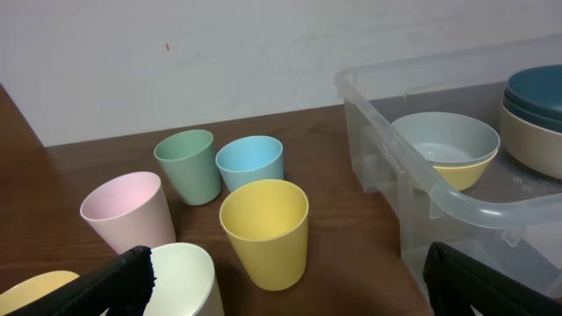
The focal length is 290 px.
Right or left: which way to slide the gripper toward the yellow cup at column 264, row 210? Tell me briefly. Left, no doubt.
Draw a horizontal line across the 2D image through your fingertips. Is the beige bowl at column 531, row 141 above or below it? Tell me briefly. The beige bowl at column 531, row 141 appears above the fingertips in the 2D image.
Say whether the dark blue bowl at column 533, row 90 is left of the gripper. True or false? false
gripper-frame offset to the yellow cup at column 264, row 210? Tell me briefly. It's 1.8 cm left, 9.9 cm down and 16.2 cm forward.
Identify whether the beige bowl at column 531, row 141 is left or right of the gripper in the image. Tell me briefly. I'm going with right.
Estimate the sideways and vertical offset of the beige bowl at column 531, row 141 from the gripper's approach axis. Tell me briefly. It's 26.9 cm right and 4.6 cm down.
